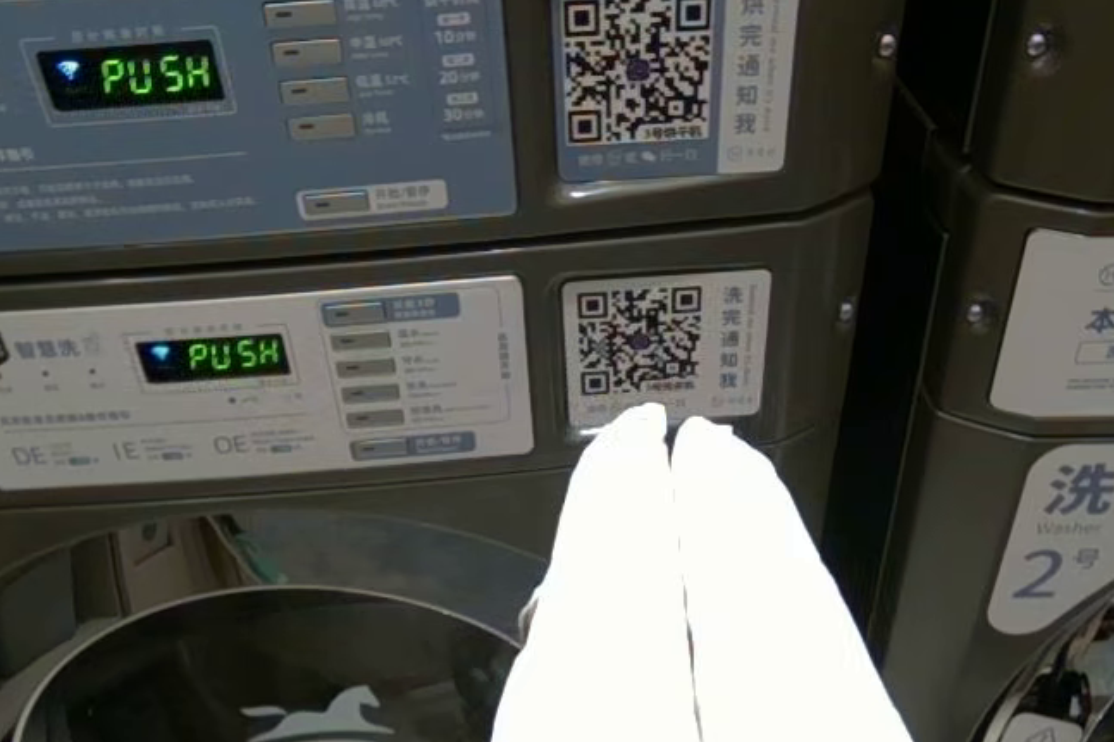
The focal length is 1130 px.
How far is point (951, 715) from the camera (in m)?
0.781
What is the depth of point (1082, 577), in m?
0.684
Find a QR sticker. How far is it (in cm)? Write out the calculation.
Location: (637, 37)
Edges: (566, 70), (714, 67)
Size in the image = sqrt((714 - 566)**2 + (70 - 67)**2) = 148 px
True size ~ 6.3 cm
Distance from the camera = focal length * true size / size in the image = 1130 * 6.3 / 148 = 48.1 cm
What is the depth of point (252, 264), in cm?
51.9
